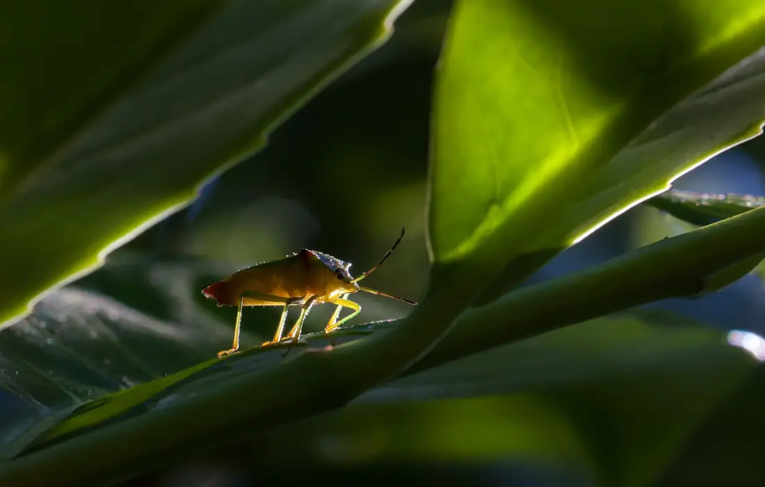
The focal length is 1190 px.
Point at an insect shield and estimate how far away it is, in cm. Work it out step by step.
Pixel: (295, 289)
Edges: (204, 294), (416, 303)
Size in the image = sqrt((416 - 204)^2 + (303 - 294)^2) = 212 px
Real size: about 1.7 cm
Distance from the camera = focal length * real size / size in the image = 1190 * 1.7 / 212 = 9.5 cm
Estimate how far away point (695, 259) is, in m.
0.059
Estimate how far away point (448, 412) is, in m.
0.095
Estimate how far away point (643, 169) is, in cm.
6.0
